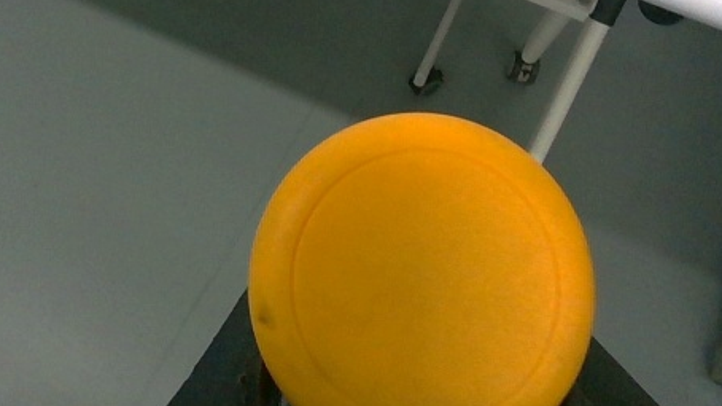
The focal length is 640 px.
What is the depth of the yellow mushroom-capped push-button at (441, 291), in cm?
6.8
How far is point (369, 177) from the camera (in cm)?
7.1
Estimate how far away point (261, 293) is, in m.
0.069
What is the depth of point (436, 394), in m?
0.065
